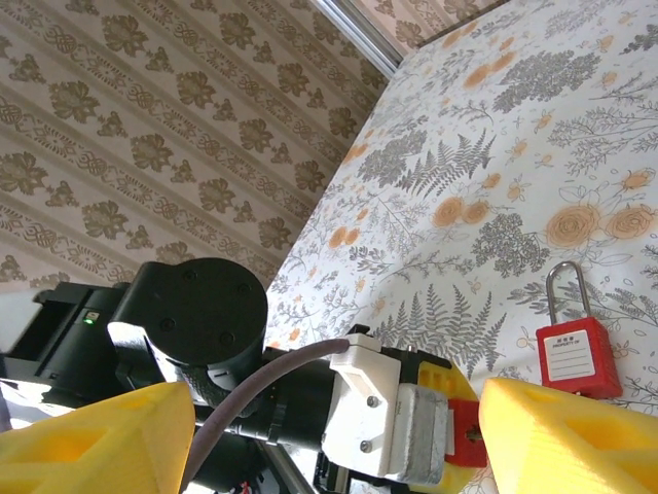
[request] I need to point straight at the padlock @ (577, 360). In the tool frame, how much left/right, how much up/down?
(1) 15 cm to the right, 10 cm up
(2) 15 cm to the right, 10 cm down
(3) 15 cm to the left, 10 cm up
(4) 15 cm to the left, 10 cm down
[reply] 2
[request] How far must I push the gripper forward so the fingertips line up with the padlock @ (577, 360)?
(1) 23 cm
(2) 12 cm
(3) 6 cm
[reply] 2
